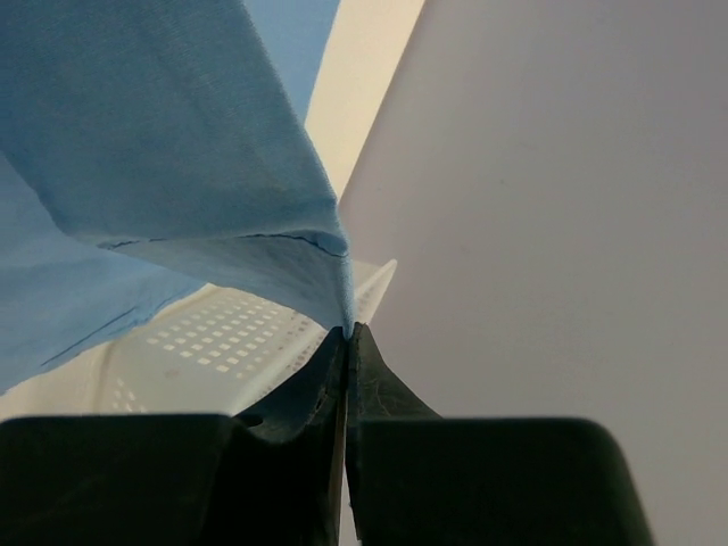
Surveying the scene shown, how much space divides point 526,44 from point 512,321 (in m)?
0.29

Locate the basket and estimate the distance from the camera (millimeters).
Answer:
[228, 341], 297 millimeters

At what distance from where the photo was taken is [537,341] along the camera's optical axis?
1.688 feet

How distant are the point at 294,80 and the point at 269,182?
230 millimetres

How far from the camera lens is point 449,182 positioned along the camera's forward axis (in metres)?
0.51

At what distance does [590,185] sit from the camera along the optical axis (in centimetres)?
45.8

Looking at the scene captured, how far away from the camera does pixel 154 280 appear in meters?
0.29

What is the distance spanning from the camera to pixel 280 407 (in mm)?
80

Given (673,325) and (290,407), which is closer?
(290,407)

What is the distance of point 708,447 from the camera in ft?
1.53

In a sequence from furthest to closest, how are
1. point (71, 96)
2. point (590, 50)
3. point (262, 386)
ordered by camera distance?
1. point (590, 50)
2. point (262, 386)
3. point (71, 96)

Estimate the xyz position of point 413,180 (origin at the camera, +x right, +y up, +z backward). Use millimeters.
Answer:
(55, 112, -525)

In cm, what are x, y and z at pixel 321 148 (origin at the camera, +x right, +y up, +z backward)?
(-4.4, 12.6, -44.2)

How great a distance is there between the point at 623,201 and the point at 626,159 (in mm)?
41

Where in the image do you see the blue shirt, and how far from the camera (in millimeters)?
(170, 148), 133 millimeters

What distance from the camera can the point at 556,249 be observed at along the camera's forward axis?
48.4 cm

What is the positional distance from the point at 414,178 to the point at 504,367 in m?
0.25

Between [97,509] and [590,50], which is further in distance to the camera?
[590,50]

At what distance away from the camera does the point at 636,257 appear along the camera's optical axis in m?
0.46
